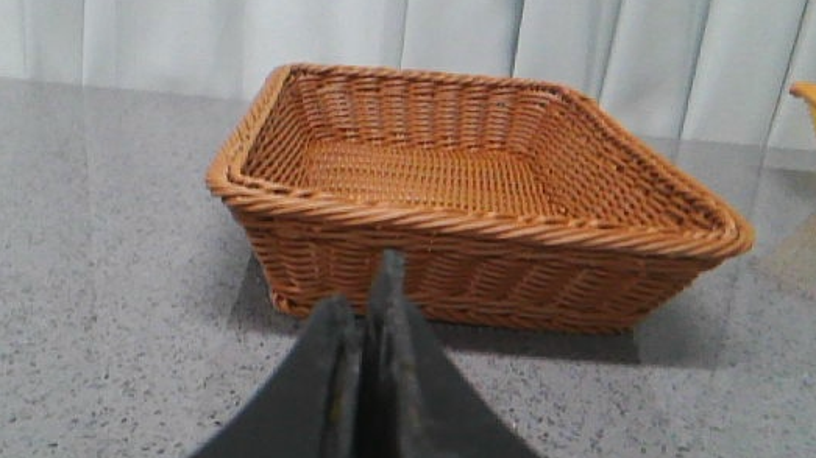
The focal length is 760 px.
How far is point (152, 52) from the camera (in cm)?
77.0
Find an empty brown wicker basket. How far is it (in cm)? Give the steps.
Pixel: (473, 250)
Opposite edges: (207, 184), (741, 216)
Size in pixels = sqrt((741 - 207)^2 + (216 - 184)^2) = 535 px
Real size: about 23.8 cm
Distance = focal length * real size / size in pixels = 760 * 23.8 / 535 = 33.8 cm
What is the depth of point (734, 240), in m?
0.32
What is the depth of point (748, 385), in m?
0.34
